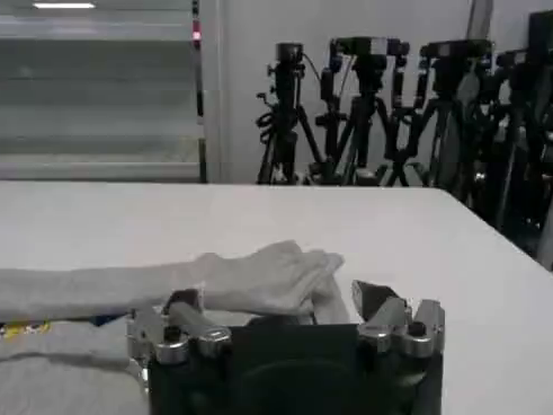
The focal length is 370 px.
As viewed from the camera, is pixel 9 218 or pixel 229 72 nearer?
pixel 9 218

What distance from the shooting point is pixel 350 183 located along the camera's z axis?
1.232 meters

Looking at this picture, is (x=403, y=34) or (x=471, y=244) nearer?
(x=471, y=244)

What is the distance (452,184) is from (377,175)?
0.817 feet

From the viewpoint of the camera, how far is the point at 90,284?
367 mm

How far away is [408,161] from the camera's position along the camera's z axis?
1474 mm

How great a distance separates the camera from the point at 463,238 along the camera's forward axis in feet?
1.653

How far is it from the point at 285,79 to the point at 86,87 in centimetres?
74.3

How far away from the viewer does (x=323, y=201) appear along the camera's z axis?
0.634 m

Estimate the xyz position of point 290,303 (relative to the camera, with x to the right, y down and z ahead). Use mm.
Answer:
(12, 88, 340)

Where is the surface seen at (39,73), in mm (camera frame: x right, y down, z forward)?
(-837, -471, 1309)

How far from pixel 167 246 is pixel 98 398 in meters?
0.233

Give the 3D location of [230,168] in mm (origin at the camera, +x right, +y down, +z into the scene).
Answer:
(-197, -165, 1595)

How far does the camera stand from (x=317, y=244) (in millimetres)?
484

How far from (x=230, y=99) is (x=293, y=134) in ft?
1.774

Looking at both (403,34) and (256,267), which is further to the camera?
(403,34)

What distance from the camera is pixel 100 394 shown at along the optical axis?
25.7cm

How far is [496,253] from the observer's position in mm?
466

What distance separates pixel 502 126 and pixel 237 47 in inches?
40.17

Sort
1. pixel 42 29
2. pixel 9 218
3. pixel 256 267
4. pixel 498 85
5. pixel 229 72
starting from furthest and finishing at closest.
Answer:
1. pixel 229 72
2. pixel 498 85
3. pixel 42 29
4. pixel 9 218
5. pixel 256 267

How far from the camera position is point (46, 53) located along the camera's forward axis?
4.234ft

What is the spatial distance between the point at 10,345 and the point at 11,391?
0.052 m

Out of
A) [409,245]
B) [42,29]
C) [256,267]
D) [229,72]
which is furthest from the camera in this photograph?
[229,72]
